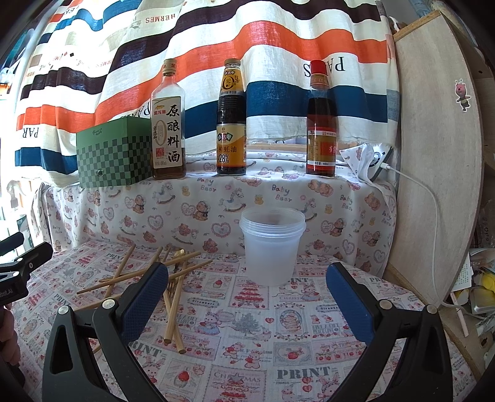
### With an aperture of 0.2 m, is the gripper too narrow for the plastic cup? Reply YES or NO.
NO

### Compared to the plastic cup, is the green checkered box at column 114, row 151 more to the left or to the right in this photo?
left

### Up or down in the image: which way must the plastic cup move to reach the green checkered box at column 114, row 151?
up

